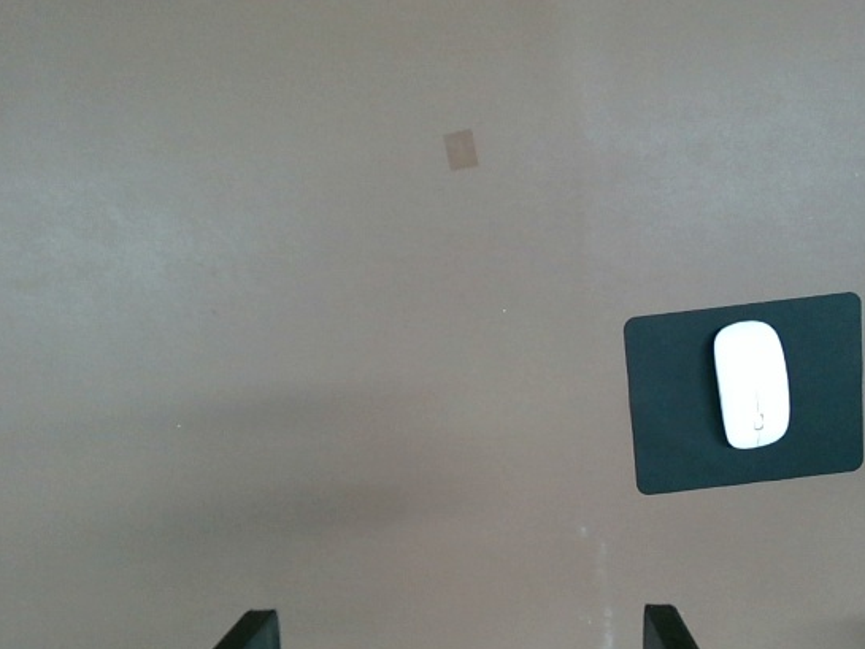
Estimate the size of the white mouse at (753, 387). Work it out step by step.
Physical span ≈ 11.1 cm
Endpoints: (744, 321), (761, 446)
Apparent span = sqrt((761 - 744)^2 + (446 - 321)^2) = 126 px
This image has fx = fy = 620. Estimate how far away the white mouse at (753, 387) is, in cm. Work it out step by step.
Depth = focal length * physical span / apparent span = 620 * 11.1 / 126 = 54.6 cm
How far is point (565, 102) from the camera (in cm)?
49.8
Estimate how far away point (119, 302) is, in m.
0.53
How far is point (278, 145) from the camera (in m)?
0.50
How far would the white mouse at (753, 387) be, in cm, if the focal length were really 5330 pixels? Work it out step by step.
Depth = focal length * physical span / apparent span = 5330 * 11.1 / 126 = 469.5 cm
